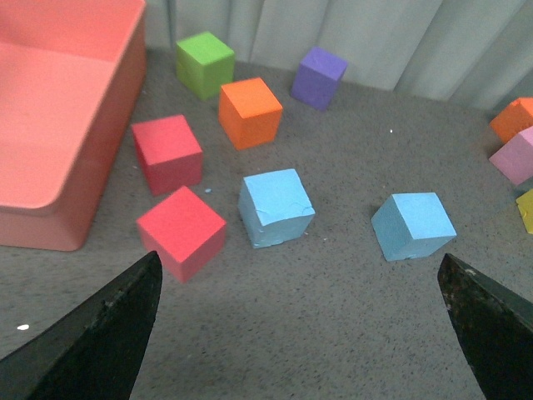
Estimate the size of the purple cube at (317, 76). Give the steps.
True size ≈ 8.2 cm
Edge pixels: (305, 102), (329, 53)
Size in pixels = √((329 − 305)² + (102 − 53)²) = 55 px
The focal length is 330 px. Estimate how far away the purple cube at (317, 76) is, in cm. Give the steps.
Depth = focal length × true size / size in pixels = 330 × 8.2 / 55 = 49.2 cm
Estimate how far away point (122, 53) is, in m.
0.357
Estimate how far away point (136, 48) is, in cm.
41.8
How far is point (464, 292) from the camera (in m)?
0.088
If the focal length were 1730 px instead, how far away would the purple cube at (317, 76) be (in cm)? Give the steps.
Depth = focal length × true size / size in pixels = 1730 × 8.2 / 55 = 257.9 cm
